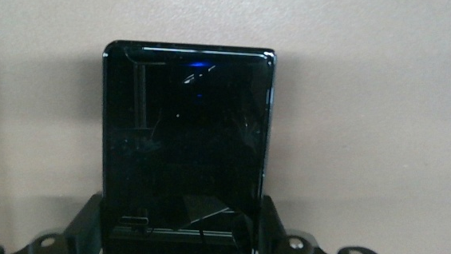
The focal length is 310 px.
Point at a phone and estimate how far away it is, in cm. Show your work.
Position in the image: (185, 158)
Edge pixels: (103, 163), (265, 164)
Size in pixels = sqrt((265 - 103)^2 + (164 - 163)^2) = 162 px
Real size: about 6.9 cm
Distance from the camera = focal length * real size / size in pixels = 310 * 6.9 / 162 = 13.2 cm
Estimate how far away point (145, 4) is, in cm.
13.7
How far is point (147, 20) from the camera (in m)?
0.138
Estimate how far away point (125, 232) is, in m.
0.137
